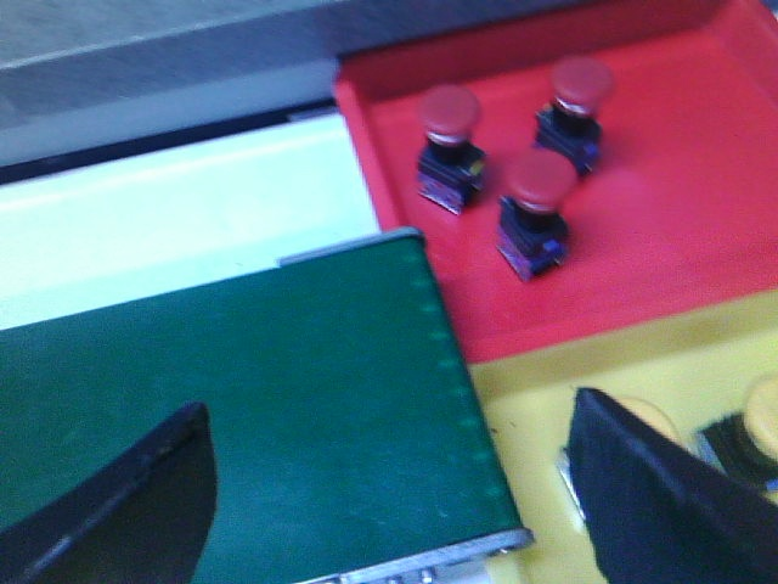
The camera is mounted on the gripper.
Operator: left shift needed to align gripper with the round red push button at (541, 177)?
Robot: no
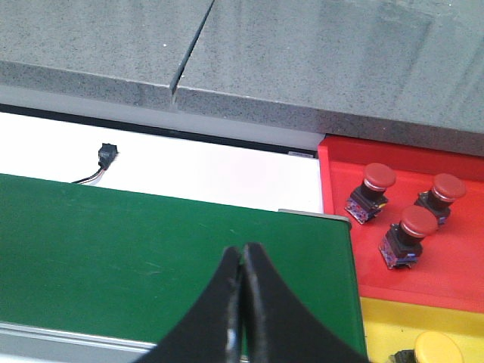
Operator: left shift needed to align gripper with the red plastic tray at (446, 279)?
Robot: no
